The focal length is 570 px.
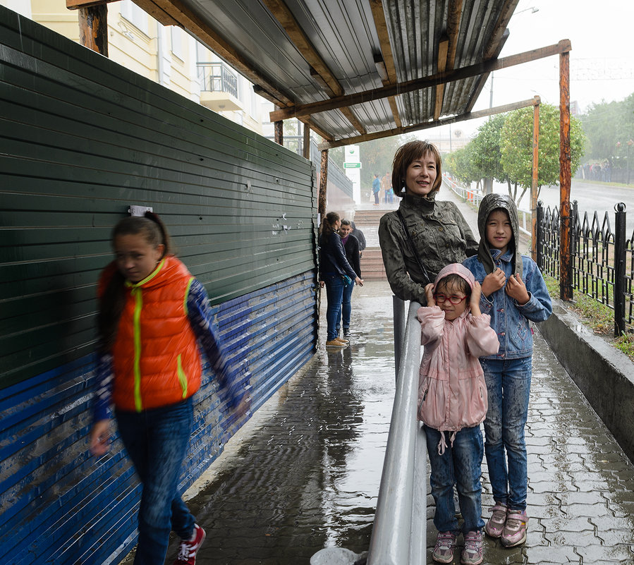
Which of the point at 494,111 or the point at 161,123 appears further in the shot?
the point at 494,111

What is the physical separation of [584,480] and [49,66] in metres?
4.00

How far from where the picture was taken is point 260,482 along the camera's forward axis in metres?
4.25

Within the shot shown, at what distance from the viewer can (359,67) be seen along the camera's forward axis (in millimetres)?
6520

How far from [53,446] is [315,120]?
6.94 m

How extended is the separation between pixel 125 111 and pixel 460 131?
81.1m

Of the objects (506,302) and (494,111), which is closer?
(506,302)

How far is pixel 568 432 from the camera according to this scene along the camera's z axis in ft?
15.8

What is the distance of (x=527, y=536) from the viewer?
325 centimetres

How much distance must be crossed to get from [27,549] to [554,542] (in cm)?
263

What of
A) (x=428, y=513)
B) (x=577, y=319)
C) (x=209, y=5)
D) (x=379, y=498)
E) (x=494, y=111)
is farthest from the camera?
(x=494, y=111)

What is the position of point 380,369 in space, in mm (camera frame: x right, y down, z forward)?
(818, 1118, 7410)

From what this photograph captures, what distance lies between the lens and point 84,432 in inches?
109

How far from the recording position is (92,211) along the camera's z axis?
9.23 ft

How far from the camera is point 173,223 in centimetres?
378

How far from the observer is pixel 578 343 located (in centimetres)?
604

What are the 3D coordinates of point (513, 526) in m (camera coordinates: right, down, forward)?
(1.08, 1.34, 3.15)

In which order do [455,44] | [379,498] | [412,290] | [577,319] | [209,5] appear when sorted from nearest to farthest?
[379,498], [412,290], [209,5], [455,44], [577,319]

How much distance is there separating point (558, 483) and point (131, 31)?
39.8 ft

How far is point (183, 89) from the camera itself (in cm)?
1567

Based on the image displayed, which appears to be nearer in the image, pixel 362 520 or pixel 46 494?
pixel 46 494

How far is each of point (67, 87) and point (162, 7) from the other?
1.97m

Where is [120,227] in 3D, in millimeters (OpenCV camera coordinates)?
(-841, -235, 2457)
